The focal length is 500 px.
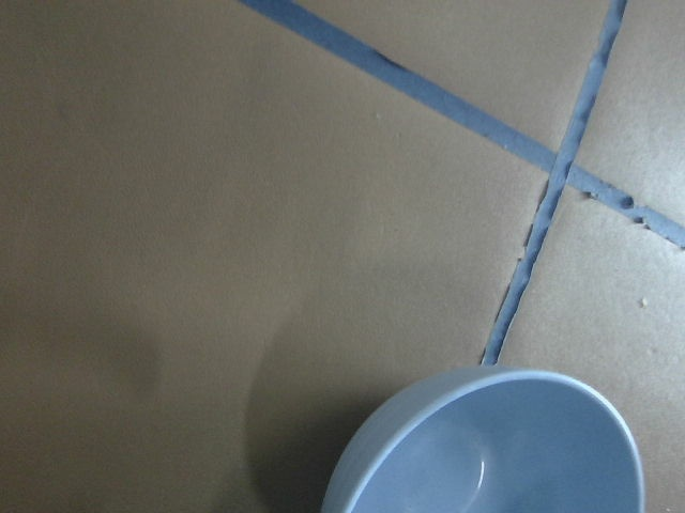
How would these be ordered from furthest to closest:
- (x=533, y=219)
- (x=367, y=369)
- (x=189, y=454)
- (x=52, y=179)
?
(x=533, y=219), (x=367, y=369), (x=189, y=454), (x=52, y=179)

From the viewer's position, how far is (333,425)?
8.26 inches

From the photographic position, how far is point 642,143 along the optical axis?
0.251 m

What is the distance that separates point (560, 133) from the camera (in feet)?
0.770

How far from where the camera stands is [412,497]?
0.209 metres

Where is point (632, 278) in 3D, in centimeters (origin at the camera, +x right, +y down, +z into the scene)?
(14.9, 1.0, 25.7)

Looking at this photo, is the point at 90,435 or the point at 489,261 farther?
the point at 489,261

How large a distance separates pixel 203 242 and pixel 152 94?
0.181 feet

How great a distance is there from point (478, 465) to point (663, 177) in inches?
6.88

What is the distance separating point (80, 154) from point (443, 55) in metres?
0.148

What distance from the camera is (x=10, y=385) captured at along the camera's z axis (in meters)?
0.170

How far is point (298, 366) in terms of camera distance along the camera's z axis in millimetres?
203

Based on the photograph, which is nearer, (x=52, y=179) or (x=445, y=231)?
(x=52, y=179)

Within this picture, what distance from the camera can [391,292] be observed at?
213 mm

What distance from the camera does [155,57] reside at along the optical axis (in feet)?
0.577

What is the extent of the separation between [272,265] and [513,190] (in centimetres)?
11.6

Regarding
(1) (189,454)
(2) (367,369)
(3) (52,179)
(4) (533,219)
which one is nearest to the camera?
(3) (52,179)

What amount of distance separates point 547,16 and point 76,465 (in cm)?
26.9

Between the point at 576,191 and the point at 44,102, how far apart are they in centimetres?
22.6

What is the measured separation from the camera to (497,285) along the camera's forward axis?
0.231 meters

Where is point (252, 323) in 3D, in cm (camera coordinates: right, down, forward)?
(-3.6, 2.5, 19.5)

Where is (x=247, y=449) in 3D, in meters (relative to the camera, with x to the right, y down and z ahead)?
(-0.038, 0.076, 0.199)

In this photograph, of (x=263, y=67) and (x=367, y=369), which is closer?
(x=263, y=67)
